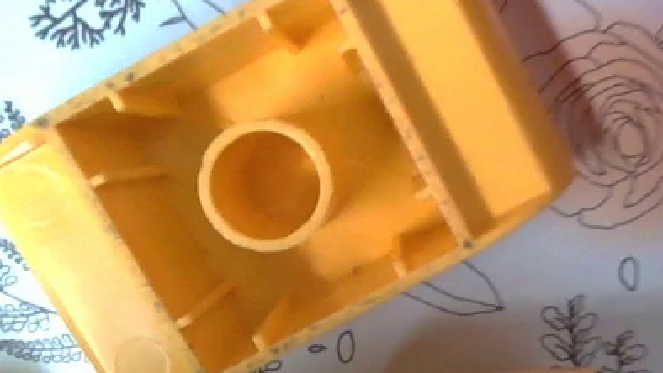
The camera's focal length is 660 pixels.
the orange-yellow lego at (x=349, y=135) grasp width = 3.2 cm
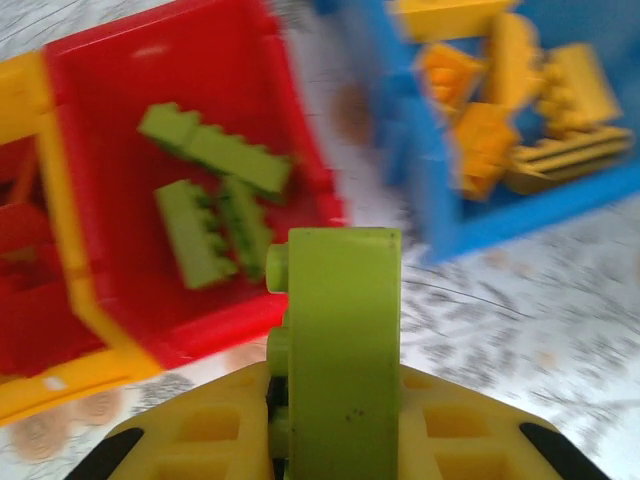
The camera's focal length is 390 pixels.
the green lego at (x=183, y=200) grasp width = 2.9 cm
